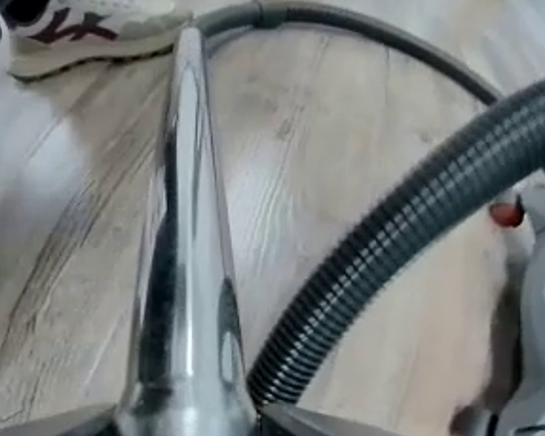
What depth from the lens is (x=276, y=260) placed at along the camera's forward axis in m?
0.278

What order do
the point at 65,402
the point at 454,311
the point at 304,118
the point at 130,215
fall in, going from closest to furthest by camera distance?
the point at 65,402
the point at 130,215
the point at 454,311
the point at 304,118

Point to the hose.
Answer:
[451,192]

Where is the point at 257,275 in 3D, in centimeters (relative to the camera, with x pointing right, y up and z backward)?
(-1.3, -5.4, -26.7)

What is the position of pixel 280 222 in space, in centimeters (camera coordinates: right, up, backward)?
(0.8, -0.5, -29.7)

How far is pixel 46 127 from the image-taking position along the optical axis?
28.1 centimetres

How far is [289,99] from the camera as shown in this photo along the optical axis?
381mm

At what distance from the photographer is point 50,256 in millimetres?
220

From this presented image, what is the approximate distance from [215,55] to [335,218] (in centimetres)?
28.8

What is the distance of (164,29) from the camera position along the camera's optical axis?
35.7cm

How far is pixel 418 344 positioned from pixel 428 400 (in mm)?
61

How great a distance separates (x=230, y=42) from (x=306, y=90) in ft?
0.466

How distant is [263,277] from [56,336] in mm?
205

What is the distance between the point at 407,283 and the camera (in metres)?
0.304

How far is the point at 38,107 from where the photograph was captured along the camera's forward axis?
0.293 metres

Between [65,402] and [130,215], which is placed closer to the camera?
[65,402]

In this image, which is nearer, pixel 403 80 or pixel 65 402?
pixel 65 402

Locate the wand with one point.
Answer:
(183, 171)

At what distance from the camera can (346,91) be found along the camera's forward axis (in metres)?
0.416
